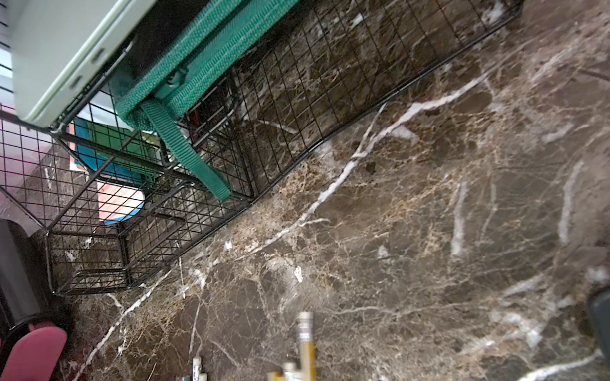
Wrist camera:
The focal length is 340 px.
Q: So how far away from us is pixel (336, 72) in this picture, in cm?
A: 27.0 centimeters
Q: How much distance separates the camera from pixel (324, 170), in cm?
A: 26.0 centimeters
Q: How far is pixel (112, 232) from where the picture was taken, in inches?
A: 15.4 inches
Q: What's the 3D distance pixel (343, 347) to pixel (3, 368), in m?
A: 0.393 meters
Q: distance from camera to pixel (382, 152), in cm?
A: 23.8 centimeters
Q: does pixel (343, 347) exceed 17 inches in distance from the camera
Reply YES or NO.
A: NO
